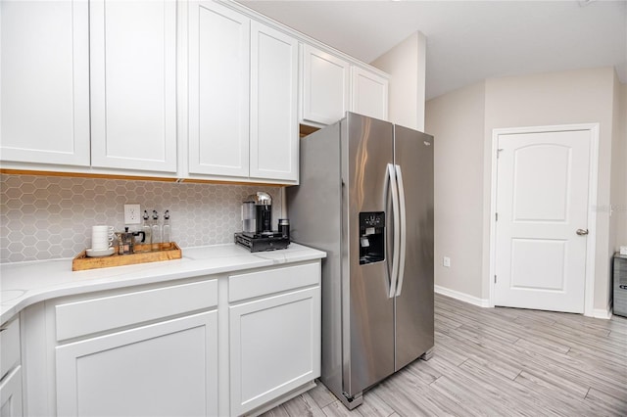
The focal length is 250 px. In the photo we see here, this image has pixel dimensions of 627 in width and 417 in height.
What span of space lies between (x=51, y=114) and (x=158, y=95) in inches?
17.7

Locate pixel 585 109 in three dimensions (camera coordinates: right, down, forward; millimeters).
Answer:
(2960, -1083, 2736)

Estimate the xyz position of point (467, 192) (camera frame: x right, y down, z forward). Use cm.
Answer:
(197, -21, 320)

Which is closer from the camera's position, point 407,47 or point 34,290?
point 34,290

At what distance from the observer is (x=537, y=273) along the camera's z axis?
2895 mm

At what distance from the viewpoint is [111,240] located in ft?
4.91

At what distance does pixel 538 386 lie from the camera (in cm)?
171

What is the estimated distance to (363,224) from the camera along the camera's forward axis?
5.13ft

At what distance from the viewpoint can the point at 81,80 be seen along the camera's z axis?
1.18 meters

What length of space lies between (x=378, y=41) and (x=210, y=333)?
2653 mm

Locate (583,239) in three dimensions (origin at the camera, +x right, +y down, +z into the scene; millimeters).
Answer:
(2930, 335, 2729)

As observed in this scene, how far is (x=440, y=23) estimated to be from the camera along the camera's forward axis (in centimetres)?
208

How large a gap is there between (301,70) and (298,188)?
858 millimetres

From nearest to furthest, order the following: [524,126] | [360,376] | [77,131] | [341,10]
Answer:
[77,131] < [360,376] < [341,10] < [524,126]

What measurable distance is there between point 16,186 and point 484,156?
4050 millimetres

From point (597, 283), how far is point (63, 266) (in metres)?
4.58

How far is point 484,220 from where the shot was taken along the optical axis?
3035 mm

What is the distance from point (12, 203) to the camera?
4.30 ft

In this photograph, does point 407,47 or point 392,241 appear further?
point 407,47

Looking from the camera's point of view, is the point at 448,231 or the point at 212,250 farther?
the point at 448,231

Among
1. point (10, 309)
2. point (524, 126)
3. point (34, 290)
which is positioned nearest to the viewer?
point (10, 309)

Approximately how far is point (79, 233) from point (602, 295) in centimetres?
470

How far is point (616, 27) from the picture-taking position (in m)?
2.11
